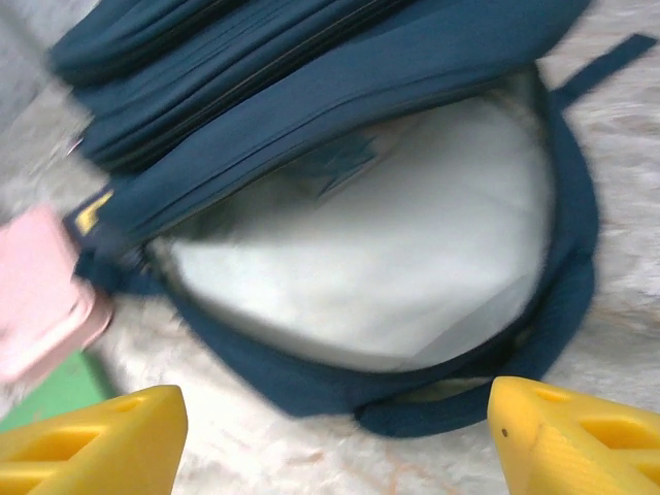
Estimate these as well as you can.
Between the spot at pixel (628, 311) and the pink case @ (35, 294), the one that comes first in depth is the spot at pixel (628, 311).
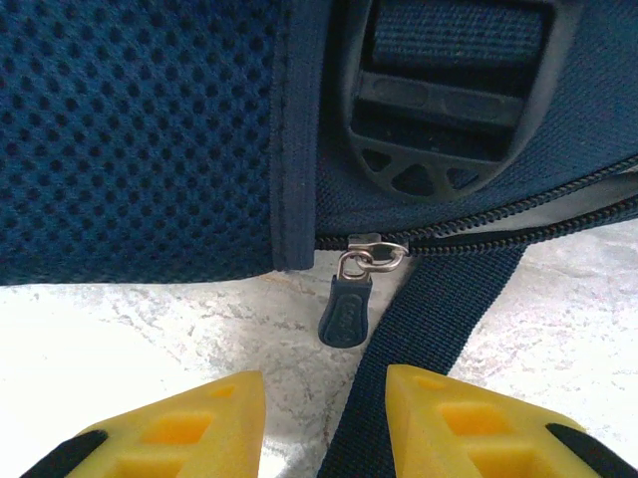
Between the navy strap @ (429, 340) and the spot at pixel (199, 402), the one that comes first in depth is the spot at pixel (199, 402).
